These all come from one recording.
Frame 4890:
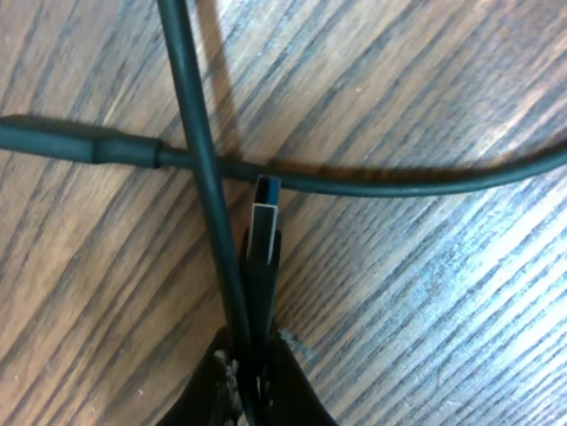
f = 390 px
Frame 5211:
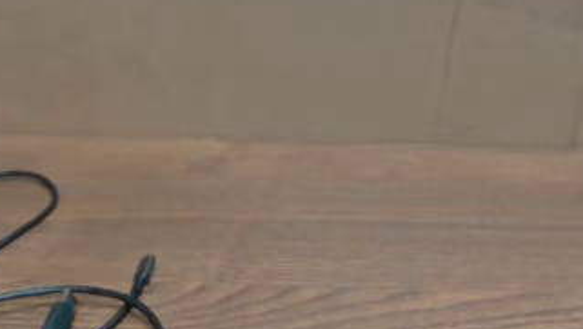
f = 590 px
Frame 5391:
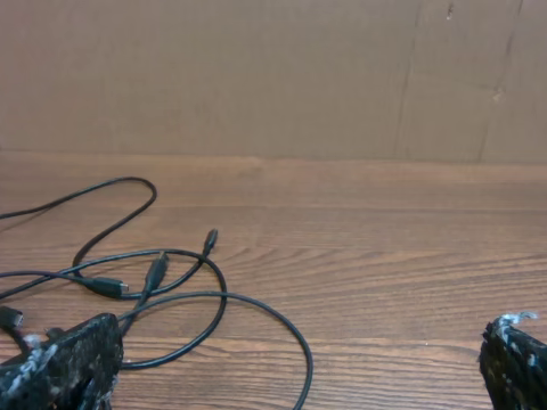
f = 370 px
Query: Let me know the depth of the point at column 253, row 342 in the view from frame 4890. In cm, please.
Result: Approximately 8.9 cm.
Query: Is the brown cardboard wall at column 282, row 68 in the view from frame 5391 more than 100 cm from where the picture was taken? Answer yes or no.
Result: No.
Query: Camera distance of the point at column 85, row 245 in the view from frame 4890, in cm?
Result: Approximately 9.1 cm.
